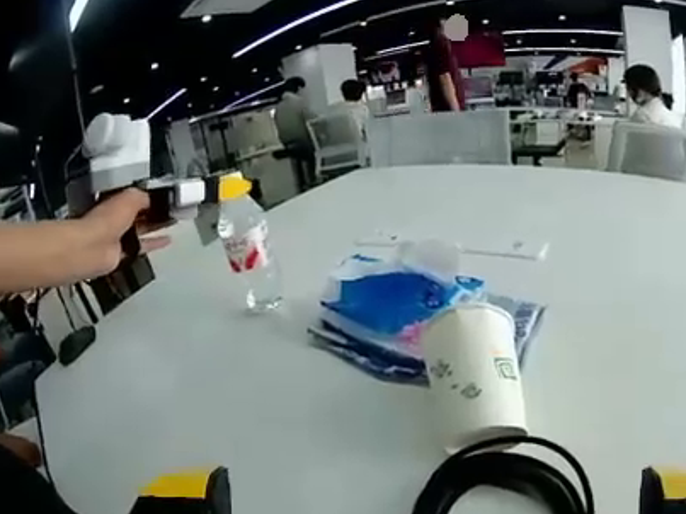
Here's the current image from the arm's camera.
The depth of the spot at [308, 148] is 3.4m.
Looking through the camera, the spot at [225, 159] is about 5.3m away.
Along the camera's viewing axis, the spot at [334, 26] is 4.8m out.
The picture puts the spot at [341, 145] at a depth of 3.1m.
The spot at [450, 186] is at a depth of 0.8m.
